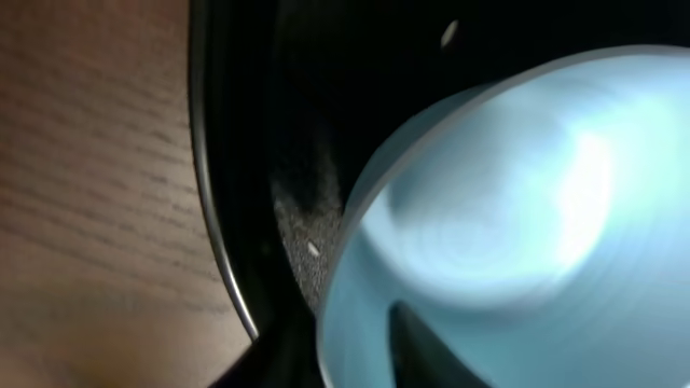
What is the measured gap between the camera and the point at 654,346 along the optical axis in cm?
11.6

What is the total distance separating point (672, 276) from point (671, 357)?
0.027 meters

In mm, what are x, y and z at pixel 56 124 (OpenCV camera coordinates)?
(-83, -20, 99)

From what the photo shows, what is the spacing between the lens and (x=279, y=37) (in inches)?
3.78

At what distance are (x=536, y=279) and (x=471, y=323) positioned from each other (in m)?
0.030

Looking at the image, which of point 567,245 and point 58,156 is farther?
point 567,245

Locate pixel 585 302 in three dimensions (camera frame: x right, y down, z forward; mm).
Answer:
(87, 39, 126)

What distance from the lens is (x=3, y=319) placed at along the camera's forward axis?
0.397 ft

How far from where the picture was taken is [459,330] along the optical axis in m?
0.135

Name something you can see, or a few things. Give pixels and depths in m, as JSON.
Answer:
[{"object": "bowl", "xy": [518, 216], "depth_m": 0.123}]

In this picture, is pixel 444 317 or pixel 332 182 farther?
pixel 444 317

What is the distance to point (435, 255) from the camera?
0.414ft

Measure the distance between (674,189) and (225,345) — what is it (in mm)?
166

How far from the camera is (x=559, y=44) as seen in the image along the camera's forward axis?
0.105 m

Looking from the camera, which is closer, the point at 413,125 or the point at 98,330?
the point at 413,125

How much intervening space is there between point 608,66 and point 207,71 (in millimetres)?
113

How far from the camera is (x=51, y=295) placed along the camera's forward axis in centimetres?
12.0

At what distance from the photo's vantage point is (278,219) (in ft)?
0.385
